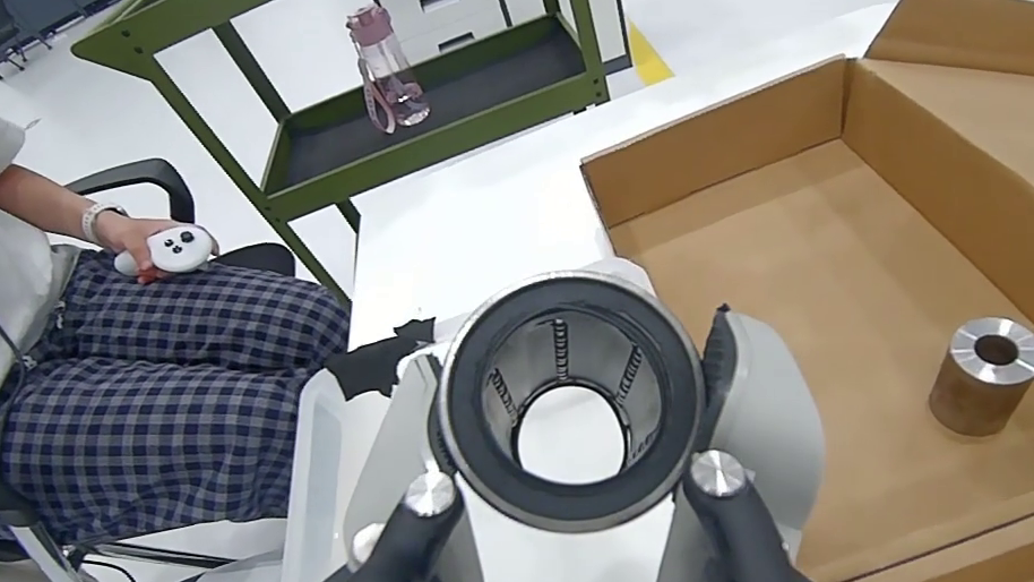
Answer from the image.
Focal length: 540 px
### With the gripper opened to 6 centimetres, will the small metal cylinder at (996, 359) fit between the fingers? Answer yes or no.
yes

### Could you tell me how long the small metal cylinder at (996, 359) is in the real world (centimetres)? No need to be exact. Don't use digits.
six centimetres

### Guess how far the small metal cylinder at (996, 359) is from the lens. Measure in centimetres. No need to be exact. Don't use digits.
twenty-five centimetres

